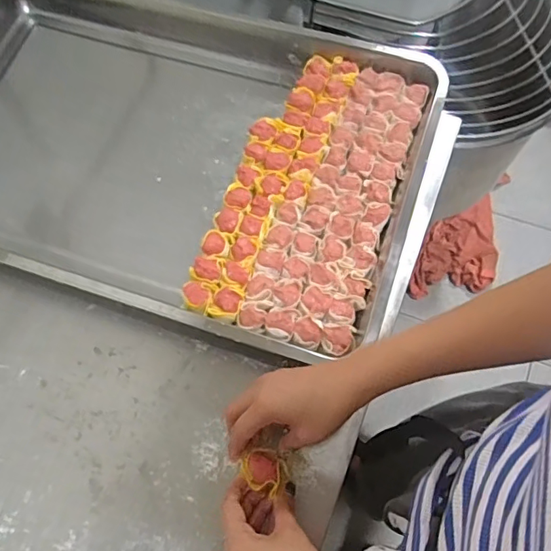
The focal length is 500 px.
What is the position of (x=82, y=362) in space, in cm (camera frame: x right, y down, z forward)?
(-20.0, 9.0, 49.8)

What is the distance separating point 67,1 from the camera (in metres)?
0.686

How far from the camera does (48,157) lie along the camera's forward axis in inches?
23.98

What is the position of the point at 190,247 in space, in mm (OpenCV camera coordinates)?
(-94, -29, 552)

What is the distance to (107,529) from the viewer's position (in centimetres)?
43.0

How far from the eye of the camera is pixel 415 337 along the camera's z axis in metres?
0.381

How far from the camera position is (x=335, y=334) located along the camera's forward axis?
0.484 meters

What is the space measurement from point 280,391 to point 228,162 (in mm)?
317

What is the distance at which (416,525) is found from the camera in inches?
14.21

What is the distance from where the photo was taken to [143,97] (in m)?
0.653

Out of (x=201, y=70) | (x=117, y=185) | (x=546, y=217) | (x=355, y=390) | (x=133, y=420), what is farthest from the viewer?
(x=546, y=217)

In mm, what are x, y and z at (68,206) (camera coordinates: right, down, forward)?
(-244, -80, 582)

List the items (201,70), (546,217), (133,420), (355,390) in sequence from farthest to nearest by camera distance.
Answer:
(546,217), (201,70), (133,420), (355,390)

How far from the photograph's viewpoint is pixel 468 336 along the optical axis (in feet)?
1.206

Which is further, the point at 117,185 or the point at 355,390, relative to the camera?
the point at 117,185

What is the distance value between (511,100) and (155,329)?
2.205 feet

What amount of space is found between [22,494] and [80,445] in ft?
0.220

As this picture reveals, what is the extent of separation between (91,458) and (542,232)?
1.443 meters

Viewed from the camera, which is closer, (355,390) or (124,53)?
(355,390)

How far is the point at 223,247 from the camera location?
518mm

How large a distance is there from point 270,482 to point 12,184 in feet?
1.503

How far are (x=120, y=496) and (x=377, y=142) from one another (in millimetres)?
457
